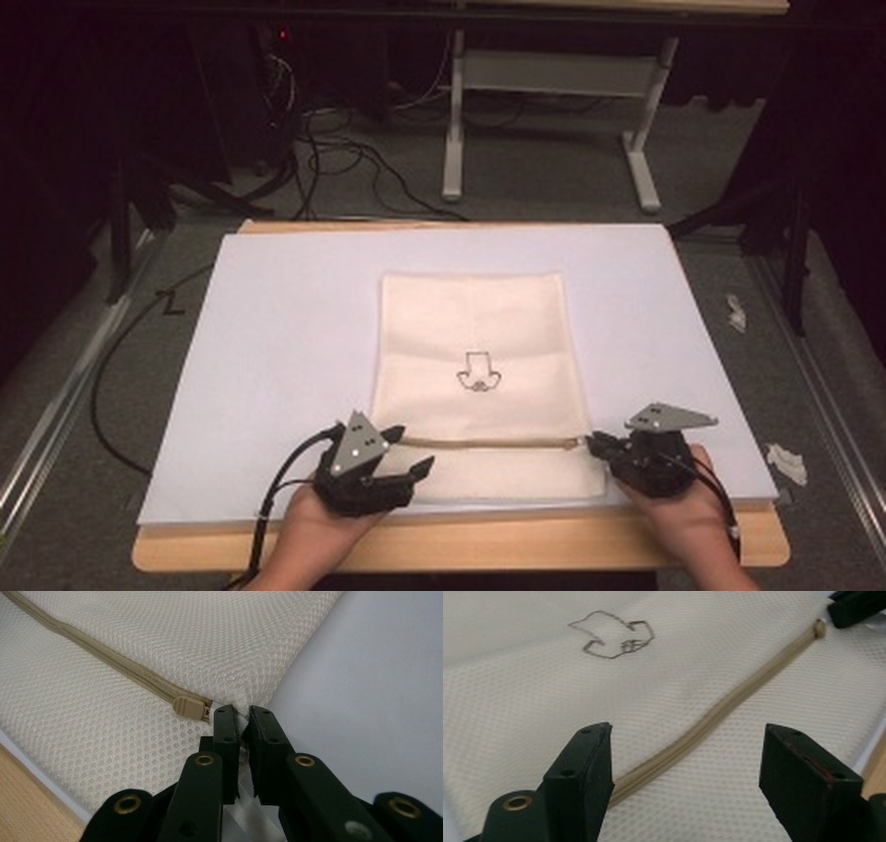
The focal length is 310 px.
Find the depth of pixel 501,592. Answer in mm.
284 mm.
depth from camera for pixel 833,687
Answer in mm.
233 mm.
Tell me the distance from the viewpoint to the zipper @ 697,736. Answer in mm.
189 mm.
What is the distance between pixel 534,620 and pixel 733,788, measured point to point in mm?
206 mm.
